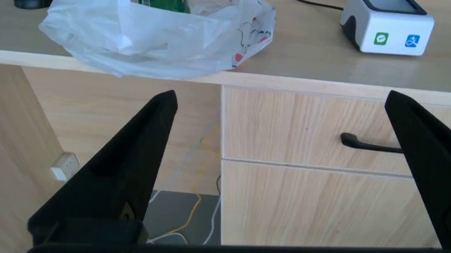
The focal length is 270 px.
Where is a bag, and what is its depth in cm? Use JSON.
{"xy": [129, 38], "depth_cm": 20.2}
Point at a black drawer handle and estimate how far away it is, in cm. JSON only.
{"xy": [350, 141], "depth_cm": 36.3}
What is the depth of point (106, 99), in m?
0.915
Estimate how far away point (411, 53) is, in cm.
37.2
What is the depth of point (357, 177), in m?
0.424
